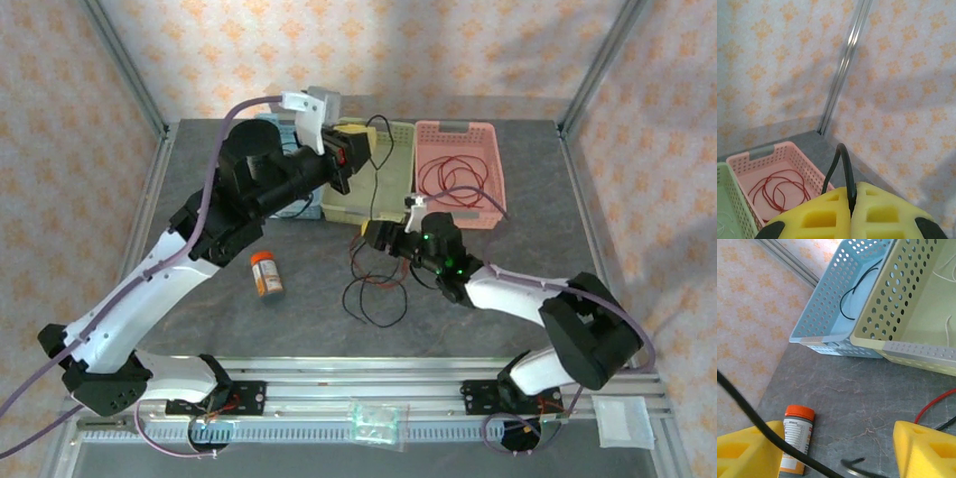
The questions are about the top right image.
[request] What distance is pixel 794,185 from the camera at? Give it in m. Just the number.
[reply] 0.669
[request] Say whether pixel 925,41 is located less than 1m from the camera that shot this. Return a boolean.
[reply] True
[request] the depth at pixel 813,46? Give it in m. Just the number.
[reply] 0.703
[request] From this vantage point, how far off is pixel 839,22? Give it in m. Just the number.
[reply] 0.716
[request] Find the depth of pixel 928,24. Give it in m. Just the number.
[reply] 0.605
